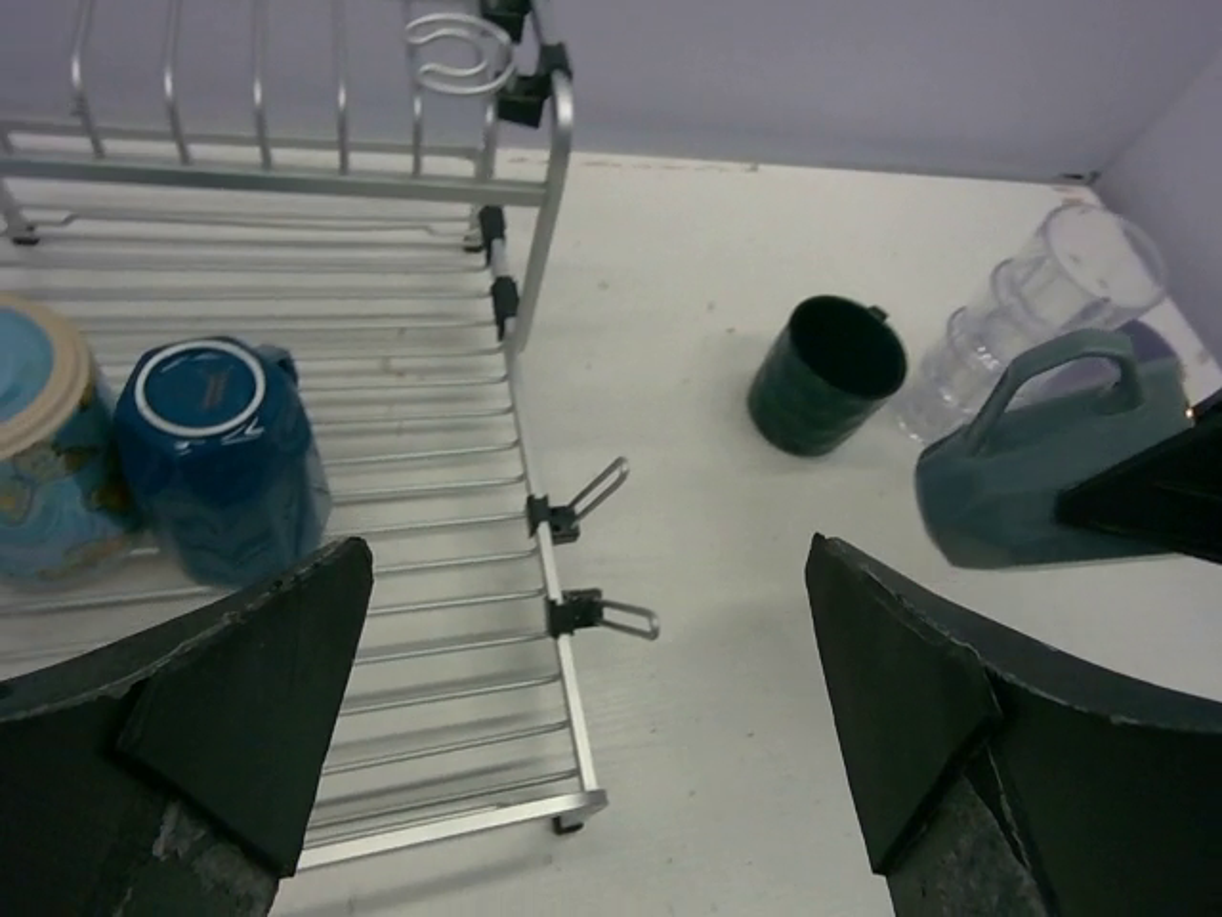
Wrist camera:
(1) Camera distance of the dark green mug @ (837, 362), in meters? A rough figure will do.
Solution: It's 0.56 m away.
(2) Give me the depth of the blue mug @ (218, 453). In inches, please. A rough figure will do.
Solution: 11 in from the camera.
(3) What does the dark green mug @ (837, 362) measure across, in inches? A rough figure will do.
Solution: 3 in wide.
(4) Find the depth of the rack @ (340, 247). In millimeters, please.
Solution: 544 mm, roughly.
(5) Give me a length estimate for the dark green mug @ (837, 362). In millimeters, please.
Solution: close to 120 mm
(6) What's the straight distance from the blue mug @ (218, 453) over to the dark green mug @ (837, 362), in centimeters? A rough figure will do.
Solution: About 42 cm apart.
